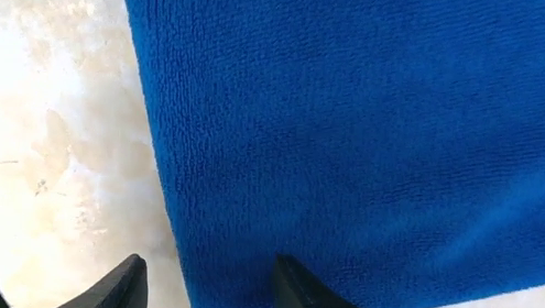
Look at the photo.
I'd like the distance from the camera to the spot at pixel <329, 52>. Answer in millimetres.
133 mm
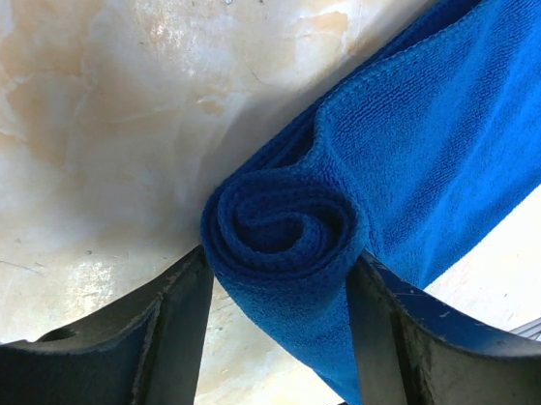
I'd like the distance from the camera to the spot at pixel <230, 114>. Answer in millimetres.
124 mm
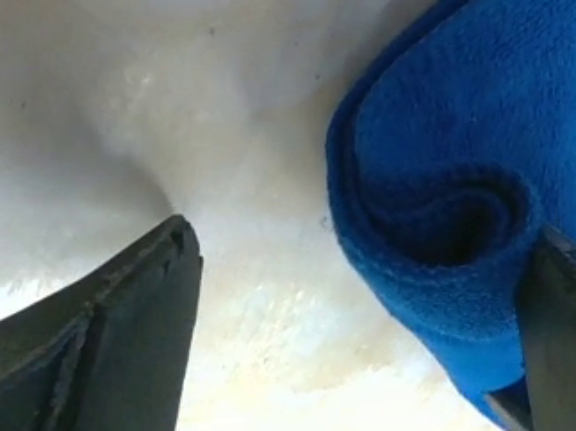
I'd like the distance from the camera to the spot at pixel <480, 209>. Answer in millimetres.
154 mm
